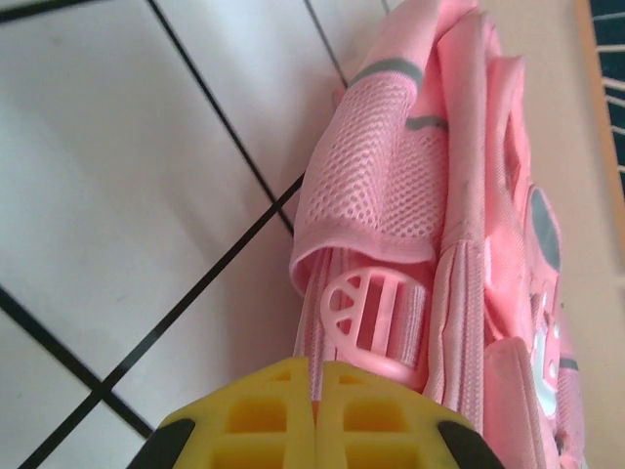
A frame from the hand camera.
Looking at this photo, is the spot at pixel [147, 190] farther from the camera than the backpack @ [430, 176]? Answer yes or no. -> No.
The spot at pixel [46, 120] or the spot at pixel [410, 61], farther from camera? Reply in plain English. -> My answer is the spot at pixel [410, 61].
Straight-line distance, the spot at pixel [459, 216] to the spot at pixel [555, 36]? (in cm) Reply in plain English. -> It's about 33.3 cm.
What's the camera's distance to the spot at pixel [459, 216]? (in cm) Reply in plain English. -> Its depth is about 14.7 cm.
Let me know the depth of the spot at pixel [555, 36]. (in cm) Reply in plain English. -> Depth: 36.4 cm.
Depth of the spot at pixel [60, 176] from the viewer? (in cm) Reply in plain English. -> 11.4 cm or so.
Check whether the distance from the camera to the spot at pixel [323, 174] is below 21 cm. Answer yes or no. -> Yes.
